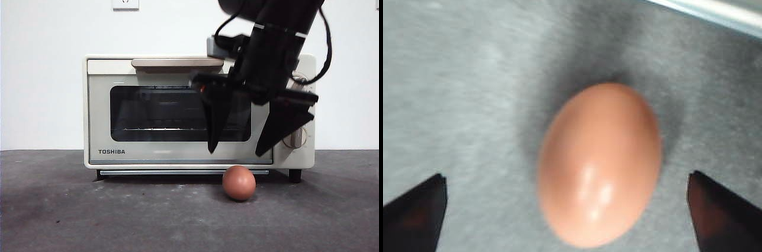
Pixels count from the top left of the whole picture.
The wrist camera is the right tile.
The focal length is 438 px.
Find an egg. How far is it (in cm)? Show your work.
Position in the image: (598, 163)
Opposite edges: (599, 84), (599, 245)
Apparent size = 245 - 84 = 161 px
Actual size ≈ 5.7 cm
Distance from the camera = focal length · actual size / apparent size = 438 · 5.7 / 161 = 15.5 cm
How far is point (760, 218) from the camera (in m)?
0.092
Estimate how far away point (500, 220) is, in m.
0.185
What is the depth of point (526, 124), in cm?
18.8
